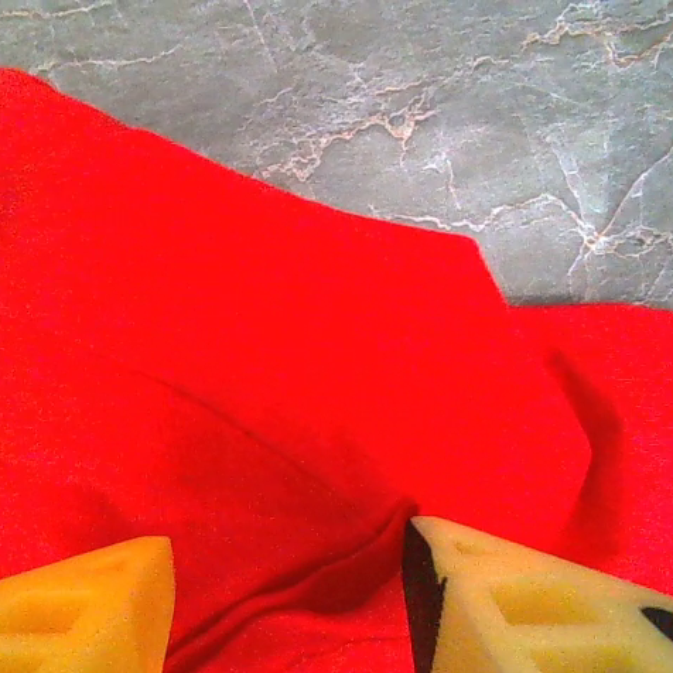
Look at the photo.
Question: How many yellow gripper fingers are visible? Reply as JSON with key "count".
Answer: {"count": 2}

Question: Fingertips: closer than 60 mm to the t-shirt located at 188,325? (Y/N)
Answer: Y

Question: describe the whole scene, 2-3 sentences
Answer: A piece of bright red fabric, likely a t-shirt, lies folded and wrinkled over most of a grey marble-patterned surface. Two yellow gripper fingers come in from the bottom edge, with a raised crease in the cloth between them.

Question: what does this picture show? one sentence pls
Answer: A gripper's view of creased red cloth, probably a t-shirt, on a grey veined stone-look surface.

